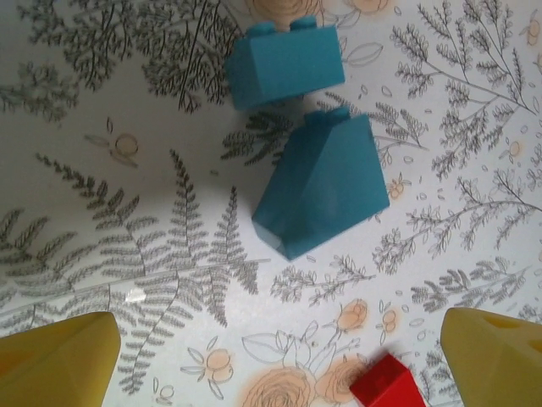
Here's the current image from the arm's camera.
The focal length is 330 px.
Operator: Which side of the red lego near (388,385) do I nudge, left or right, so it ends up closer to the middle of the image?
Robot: right
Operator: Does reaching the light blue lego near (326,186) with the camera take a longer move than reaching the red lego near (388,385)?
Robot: no
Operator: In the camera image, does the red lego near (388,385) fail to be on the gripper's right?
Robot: no
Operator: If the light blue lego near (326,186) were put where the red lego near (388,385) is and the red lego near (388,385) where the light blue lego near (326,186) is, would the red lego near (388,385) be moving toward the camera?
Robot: yes
